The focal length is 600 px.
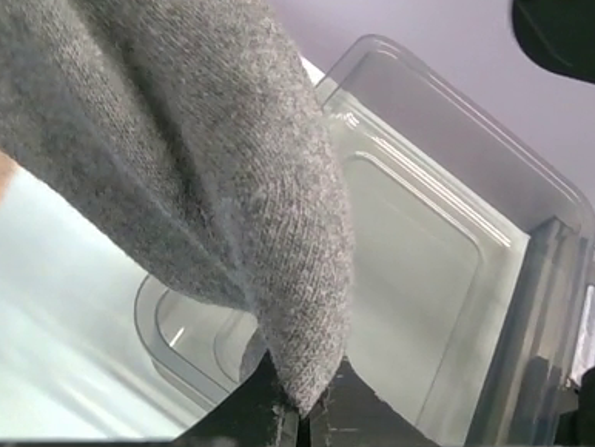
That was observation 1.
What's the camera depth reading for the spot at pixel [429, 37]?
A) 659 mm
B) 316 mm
A
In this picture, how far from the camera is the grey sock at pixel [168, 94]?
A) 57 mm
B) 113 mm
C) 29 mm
B
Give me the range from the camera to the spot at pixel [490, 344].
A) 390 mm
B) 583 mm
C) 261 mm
B
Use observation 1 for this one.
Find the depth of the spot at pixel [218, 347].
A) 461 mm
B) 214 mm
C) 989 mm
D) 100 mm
A
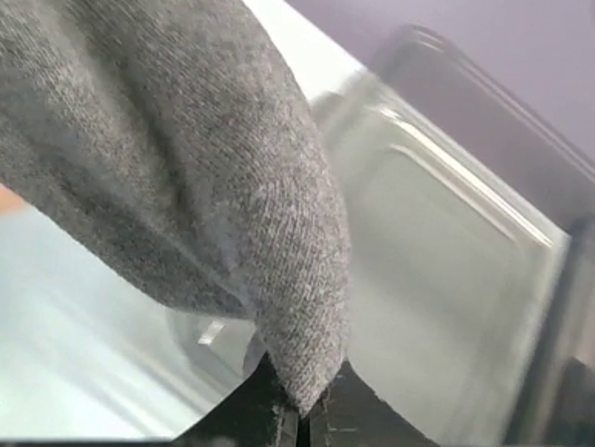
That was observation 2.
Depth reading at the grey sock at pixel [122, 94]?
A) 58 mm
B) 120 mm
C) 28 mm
B
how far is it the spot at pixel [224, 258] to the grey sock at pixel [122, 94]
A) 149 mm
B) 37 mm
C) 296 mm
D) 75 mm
B
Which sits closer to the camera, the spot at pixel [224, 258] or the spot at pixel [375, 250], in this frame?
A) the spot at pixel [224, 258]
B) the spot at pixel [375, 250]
A
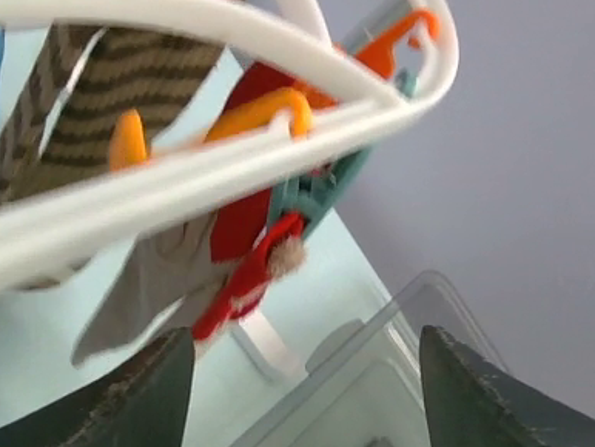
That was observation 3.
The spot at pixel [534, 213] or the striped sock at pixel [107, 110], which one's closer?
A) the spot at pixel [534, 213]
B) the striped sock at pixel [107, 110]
B
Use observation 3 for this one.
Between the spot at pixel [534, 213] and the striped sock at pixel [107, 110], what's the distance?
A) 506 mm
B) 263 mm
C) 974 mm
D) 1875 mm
A
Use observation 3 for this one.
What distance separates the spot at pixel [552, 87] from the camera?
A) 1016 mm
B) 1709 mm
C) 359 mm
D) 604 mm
D
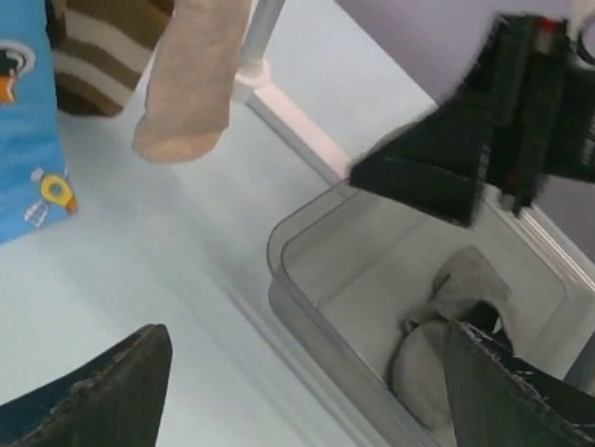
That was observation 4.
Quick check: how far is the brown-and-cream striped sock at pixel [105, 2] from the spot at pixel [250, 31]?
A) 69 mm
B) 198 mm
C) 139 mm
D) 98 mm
B
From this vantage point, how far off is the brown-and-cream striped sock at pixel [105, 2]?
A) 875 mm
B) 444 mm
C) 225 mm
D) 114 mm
B
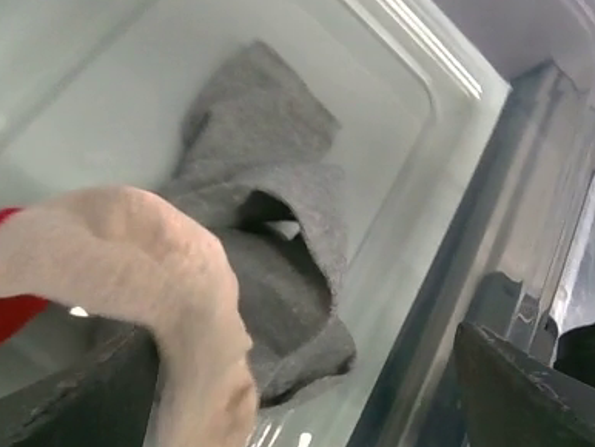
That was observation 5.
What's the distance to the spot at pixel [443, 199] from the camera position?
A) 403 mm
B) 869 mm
A
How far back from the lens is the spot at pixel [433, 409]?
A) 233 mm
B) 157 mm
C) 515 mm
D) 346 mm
D
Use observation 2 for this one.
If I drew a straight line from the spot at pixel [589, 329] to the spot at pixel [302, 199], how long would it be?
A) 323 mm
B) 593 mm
B
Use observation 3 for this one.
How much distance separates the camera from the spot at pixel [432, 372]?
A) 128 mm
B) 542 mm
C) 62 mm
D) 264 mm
A
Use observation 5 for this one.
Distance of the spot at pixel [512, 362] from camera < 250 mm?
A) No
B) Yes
B
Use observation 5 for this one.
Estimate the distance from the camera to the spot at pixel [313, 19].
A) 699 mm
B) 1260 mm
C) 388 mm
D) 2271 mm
C
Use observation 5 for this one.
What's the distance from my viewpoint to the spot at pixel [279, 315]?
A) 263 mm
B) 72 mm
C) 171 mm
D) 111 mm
A
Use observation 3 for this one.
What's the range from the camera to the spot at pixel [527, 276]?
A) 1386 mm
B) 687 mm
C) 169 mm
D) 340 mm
B
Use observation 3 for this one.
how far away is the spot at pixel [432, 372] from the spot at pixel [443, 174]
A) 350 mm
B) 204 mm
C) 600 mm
C
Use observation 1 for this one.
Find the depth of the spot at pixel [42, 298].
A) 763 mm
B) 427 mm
B
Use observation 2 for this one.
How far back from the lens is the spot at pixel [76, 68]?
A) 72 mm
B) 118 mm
B
